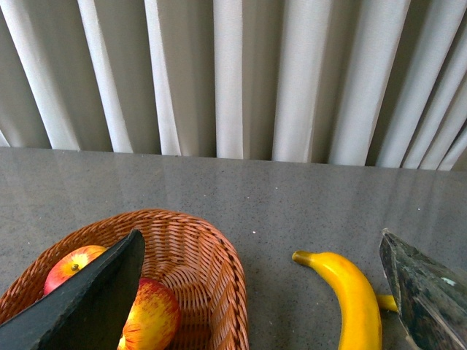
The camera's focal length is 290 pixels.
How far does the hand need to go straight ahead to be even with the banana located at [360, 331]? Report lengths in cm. Something like 10.0 centimetres.
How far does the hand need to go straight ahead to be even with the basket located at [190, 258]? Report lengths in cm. Something like 20.3 centimetres.
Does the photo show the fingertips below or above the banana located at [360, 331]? The fingertips appear above the banana located at [360, 331] in the photo.
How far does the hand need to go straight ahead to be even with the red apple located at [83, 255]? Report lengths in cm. Something like 15.4 centimetres.
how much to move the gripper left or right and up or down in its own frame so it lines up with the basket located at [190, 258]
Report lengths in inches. Move the gripper 2.5 inches left and 8.4 inches down.
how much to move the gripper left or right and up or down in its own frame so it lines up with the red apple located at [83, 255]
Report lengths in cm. Move 17.1 centimetres left and 16.0 centimetres down.
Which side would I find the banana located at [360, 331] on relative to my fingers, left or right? My answer: right.
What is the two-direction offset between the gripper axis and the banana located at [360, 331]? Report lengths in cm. To center the banana located at [360, 331] on the tool axis, the gripper moves 12.1 centimetres right and 21.2 centimetres down.
